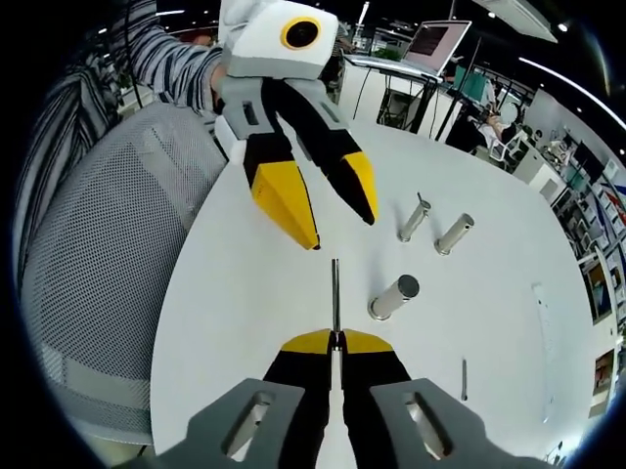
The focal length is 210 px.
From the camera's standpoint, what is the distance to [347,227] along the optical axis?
252 millimetres

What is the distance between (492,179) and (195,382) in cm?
73.6

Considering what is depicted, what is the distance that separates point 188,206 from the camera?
0.244 meters

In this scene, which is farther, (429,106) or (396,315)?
(429,106)

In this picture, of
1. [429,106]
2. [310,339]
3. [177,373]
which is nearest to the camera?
[310,339]

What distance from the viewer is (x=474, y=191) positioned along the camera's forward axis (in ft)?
1.199

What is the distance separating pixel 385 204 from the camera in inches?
11.25

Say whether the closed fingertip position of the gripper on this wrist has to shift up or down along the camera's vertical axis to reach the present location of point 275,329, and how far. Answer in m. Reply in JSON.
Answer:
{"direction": "down", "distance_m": 0.021}

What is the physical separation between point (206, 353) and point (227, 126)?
184mm

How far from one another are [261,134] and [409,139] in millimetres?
463

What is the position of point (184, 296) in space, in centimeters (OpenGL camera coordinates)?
(-14.7, -6.0, -17.3)

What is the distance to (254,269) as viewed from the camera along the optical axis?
0.204 metres

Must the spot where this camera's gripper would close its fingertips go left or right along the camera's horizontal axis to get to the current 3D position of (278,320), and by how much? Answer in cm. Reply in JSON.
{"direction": "left", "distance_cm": 4.8}

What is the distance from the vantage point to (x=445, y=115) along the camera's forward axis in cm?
143.1

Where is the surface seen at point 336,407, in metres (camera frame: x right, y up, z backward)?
(0.010, -0.146, -0.136)

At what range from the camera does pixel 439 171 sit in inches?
14.78

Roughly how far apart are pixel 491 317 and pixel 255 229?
33.0cm

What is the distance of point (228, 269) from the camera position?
199mm

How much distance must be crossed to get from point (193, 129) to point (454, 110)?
211.0 cm

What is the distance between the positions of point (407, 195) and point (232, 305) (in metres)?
0.286

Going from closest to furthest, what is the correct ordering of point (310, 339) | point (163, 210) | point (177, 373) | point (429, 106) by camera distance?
1. point (310, 339)
2. point (177, 373)
3. point (163, 210)
4. point (429, 106)

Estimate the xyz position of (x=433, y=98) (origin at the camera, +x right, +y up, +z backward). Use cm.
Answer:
(97.1, 127.1, -135.4)

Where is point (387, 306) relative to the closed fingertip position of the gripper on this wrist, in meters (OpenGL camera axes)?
(0.049, 0.004, -0.040)

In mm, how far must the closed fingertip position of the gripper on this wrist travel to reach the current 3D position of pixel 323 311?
65

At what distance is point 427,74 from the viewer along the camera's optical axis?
36.4 centimetres

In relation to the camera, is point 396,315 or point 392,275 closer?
point 396,315

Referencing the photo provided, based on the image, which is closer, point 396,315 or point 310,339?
point 310,339
